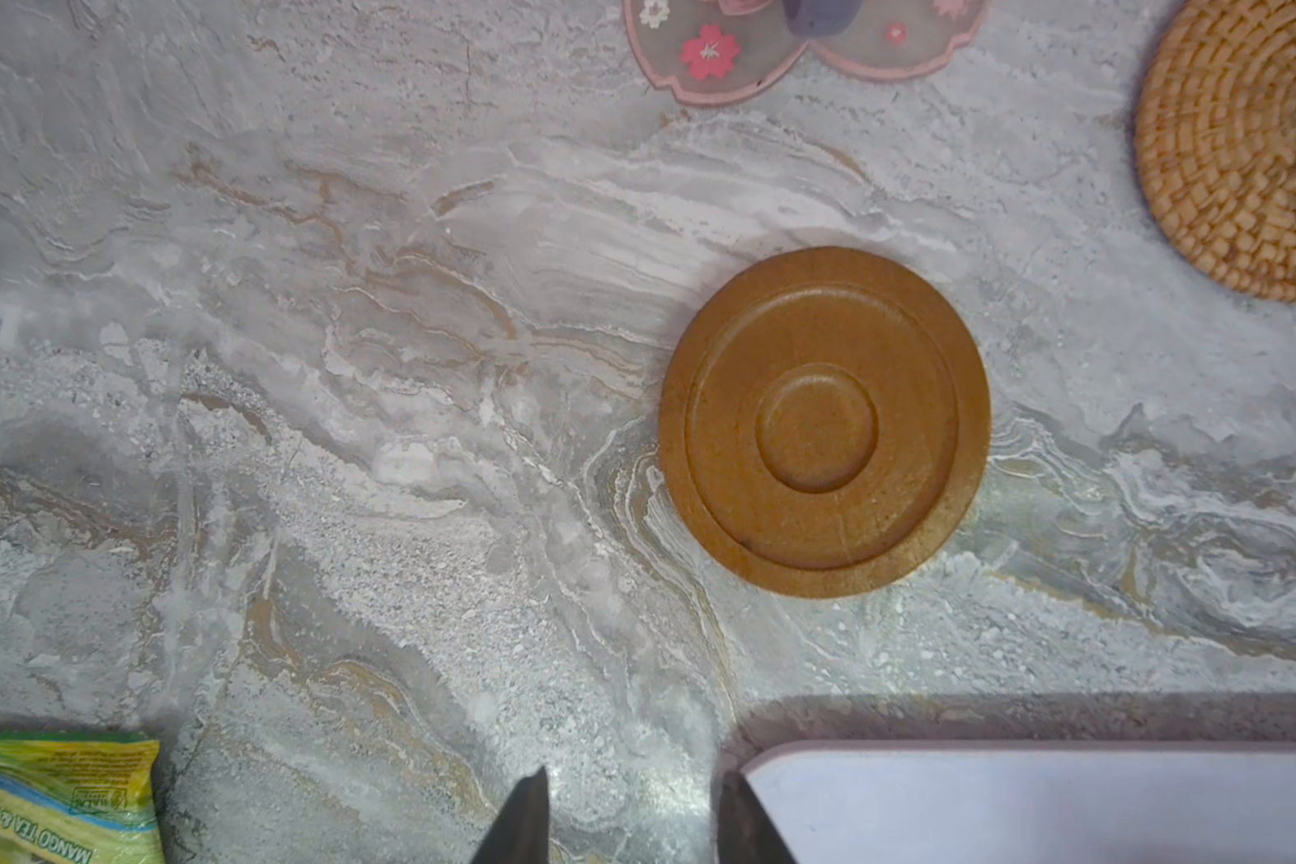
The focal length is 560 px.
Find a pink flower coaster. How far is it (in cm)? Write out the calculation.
Pixel: (713, 49)
Edge pixels: (635, 52), (952, 52)
Size in pixels = 952 - 635 = 317 px
Real size ~ 10.5 cm
Distance = focal length * real size / size in pixels = 560 * 10.5 / 317 = 18.5 cm
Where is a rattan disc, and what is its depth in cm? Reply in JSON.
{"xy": [1284, 100], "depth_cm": 17.2}
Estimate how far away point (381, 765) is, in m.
0.22
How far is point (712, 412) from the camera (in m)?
0.19
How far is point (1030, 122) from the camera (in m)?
0.18
